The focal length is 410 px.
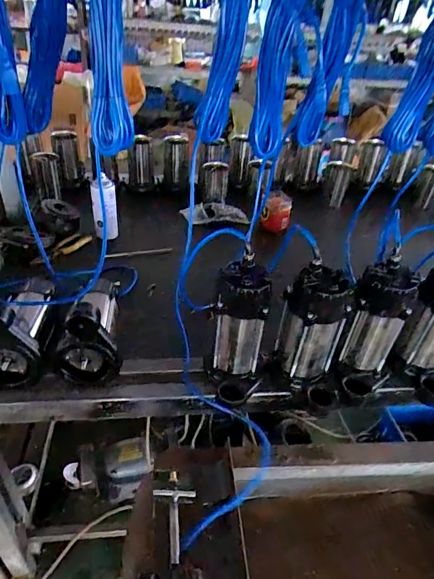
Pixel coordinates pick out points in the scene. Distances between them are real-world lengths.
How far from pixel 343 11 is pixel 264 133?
0.802 feet

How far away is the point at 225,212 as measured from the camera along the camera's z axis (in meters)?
1.321

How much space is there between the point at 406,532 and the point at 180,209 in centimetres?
100.9

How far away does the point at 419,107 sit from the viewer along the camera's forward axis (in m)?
0.880

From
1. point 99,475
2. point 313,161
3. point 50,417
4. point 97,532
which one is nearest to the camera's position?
point 50,417

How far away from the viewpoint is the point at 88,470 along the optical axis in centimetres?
123.6

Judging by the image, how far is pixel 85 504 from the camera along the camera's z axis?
1355mm

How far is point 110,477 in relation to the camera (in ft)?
4.040

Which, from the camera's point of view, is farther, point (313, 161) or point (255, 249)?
point (313, 161)

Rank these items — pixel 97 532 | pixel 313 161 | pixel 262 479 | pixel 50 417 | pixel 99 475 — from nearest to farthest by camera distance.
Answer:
pixel 262 479, pixel 50 417, pixel 97 532, pixel 99 475, pixel 313 161

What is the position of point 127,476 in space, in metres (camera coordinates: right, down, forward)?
(-0.281, 0.582, 1.239)

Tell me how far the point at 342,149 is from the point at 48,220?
107.6 centimetres

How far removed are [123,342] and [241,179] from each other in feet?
2.816

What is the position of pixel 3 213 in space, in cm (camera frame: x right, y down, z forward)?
(-58.7, -20.6, 112.3)

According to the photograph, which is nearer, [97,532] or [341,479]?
[341,479]

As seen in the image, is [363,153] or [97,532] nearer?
[97,532]

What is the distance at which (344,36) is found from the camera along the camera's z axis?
0.778m

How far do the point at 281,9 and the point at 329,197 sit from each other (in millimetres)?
929

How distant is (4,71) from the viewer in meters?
0.659

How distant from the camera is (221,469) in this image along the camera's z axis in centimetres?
65.2

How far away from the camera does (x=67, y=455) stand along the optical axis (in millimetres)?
1440

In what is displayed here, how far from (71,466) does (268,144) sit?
1.151m

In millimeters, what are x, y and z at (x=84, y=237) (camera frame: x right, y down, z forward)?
(-371, -143, 1145)
